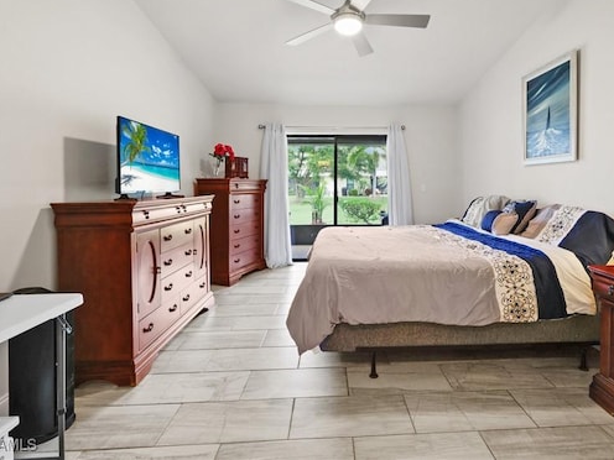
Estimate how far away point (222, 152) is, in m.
4.461
